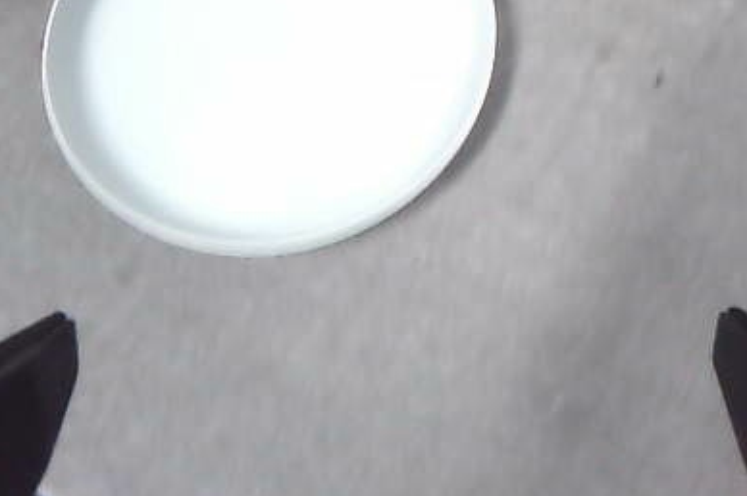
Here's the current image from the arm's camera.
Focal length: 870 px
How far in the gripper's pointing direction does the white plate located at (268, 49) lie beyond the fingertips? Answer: 25.1 centimetres
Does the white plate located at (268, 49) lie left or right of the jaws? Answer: left
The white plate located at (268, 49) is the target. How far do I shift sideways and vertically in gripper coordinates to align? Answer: left by 5.4 centimetres, down by 2.8 centimetres
